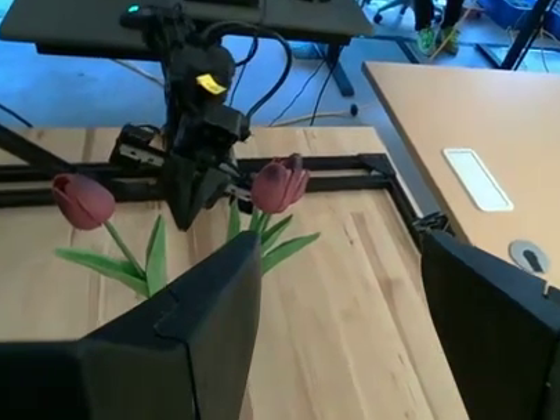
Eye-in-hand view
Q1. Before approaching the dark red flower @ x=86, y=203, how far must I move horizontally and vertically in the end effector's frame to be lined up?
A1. 0.170 meters to the left, 0.080 meters down

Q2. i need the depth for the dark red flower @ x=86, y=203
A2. 0.325 meters

